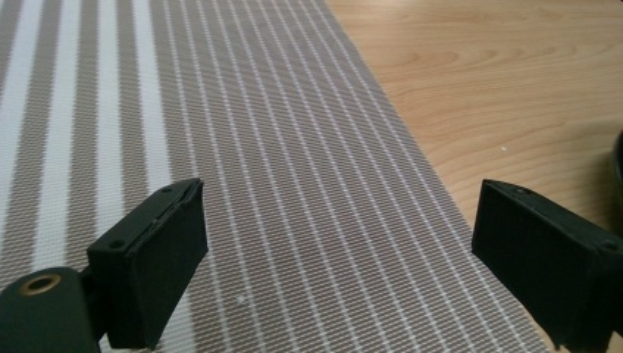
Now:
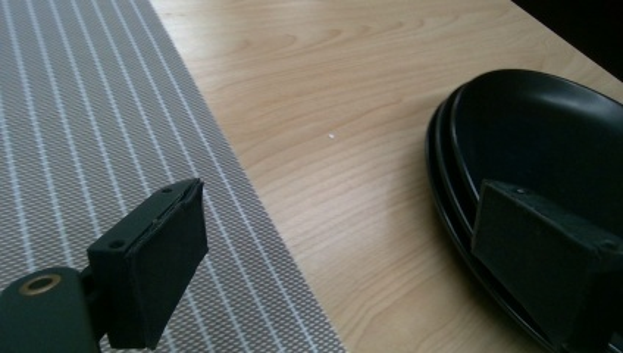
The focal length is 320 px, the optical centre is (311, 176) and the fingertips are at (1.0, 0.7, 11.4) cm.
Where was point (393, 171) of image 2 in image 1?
[566, 189]
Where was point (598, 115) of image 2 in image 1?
out of view
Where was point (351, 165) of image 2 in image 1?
[525, 178]
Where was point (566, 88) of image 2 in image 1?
out of view
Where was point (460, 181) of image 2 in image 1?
out of view
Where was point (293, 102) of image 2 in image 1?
[464, 113]
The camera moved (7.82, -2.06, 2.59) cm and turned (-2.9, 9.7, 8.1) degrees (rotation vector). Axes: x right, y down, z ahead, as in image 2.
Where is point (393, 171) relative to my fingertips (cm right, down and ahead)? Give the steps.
Match in image 1: (566, 189)
Lens distortion: small
With the camera's turn undone = (566, 189) rotated by (2.9, -9.7, -8.1) degrees = (486, 144)
Parallax in x = 486 - 393 = 93 px
Pixels from centre = 486 - 311 = 175 px
Depth = (focal length × move right - pixels from centre × move ahead) / parallax = (320 × 7.82 - 175 × 2.59) / 93 = (2502.4 - 453.25) / 93 = 2049.15 / 93 = 22.0 cm
Right of the camera = (x - centre x) × depth / focal length = (393 - 311) × 22.0 / 320 = 5.6 cm
Down from the camera = (y - centre y) × depth / focal length = (171 - 176) × 22.0 / 320 = -0.3 cm
From the fingertips = (right, down, depth) - fingertips = (5.6, -0.3, 22.0) - (1.0, 0.7, 11.4) = (4.6, -1.0, 10.6) cm
Would the fingertips close on that exact spot? no
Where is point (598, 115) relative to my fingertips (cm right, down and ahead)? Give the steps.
Match in image 1: out of view, so can't triangulate
Estimated depth ≈ 23.5 cm
Right of the camera ≈ 21.3 cm
Down from the camera ≈ -4.5 cm
From the fingertips = (right, down, depth) - fingertips = (21.3, -4.5, 23.5) - (1.0, 0.7, 11.4) = (20.3, -5.2, 12.1) cm
Would the fingertips close on that exact spot? no
